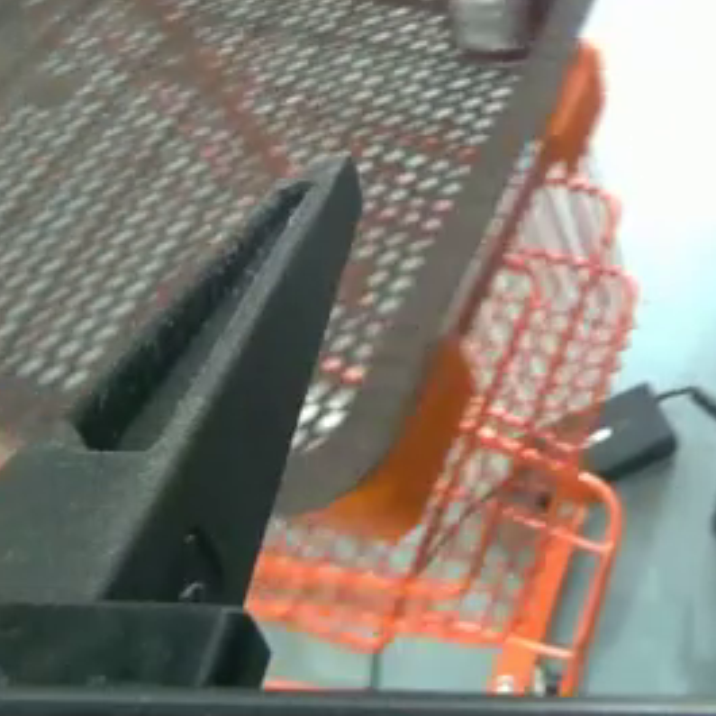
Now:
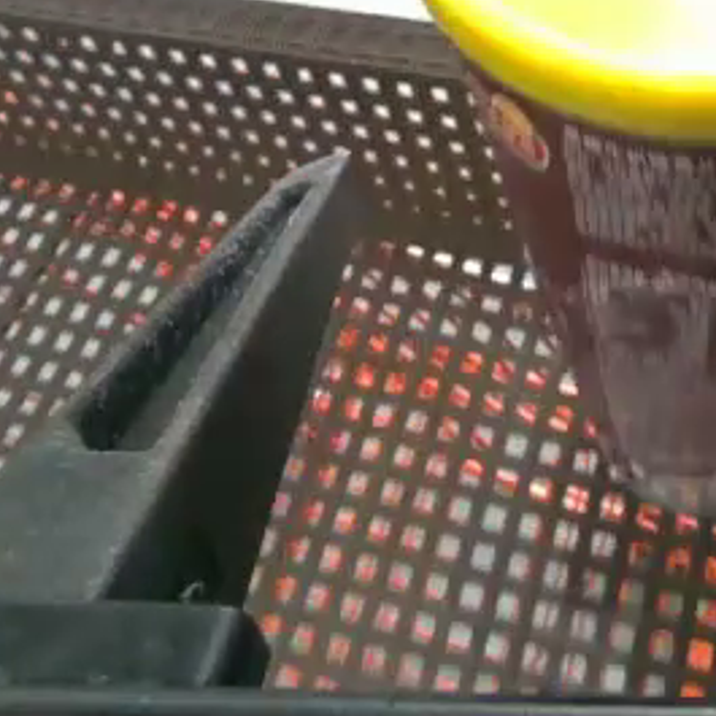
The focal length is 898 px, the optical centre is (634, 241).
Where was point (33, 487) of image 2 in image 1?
on the gripper
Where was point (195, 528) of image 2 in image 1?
on the gripper
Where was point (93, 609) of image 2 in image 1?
on the gripper
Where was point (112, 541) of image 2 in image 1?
on the gripper
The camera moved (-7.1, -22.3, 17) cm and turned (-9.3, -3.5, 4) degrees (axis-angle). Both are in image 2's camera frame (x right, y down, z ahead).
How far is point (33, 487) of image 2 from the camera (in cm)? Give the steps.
Same point in image 1: it moves with the camera, so can't triangulate
Depth by eye: about 7.5 cm
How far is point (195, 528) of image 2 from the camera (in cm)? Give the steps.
Same point in image 1: it moves with the camera, so can't triangulate
Depth by eye: about 8.2 cm
